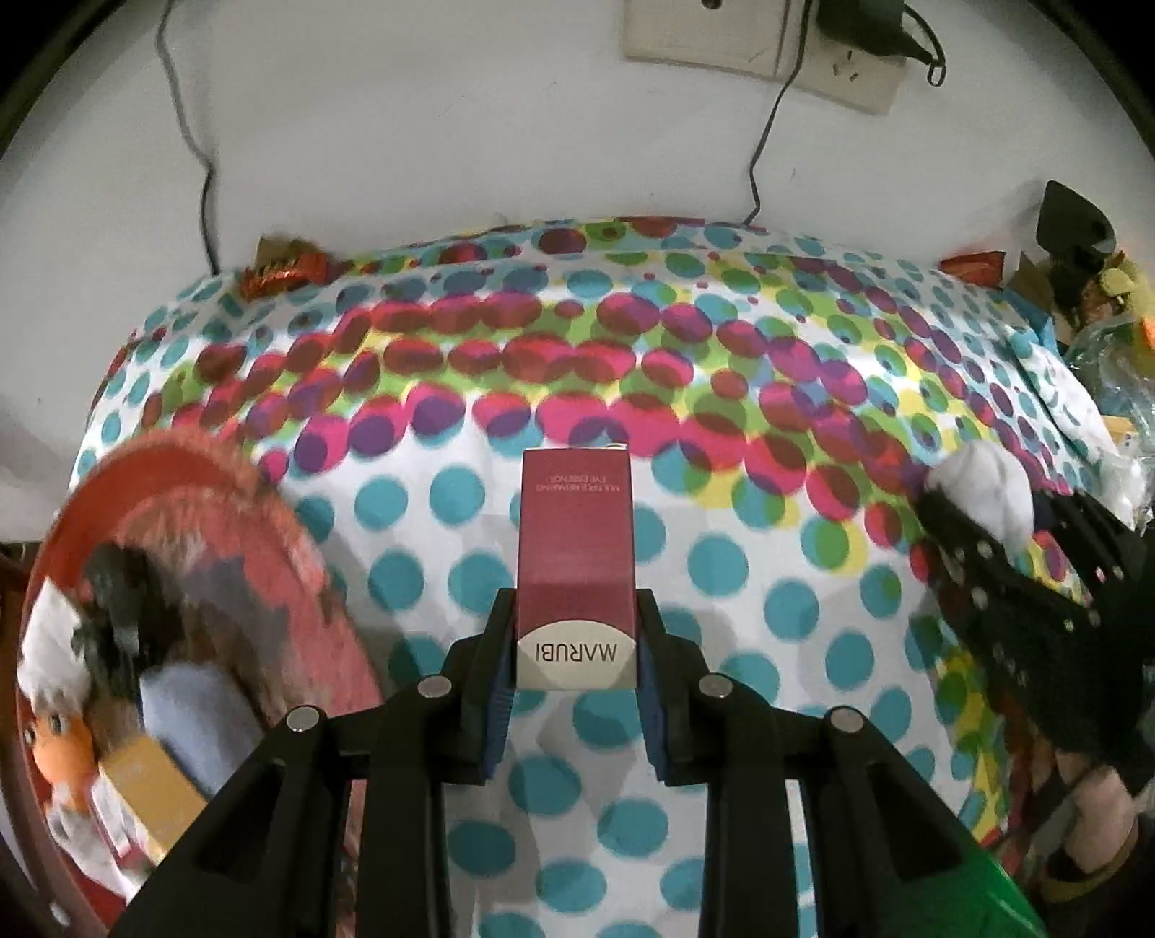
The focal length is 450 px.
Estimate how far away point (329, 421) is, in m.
0.193
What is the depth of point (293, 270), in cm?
25.0
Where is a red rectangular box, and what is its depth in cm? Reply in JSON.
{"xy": [575, 542], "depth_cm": 10.5}
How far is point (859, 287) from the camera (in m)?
0.240
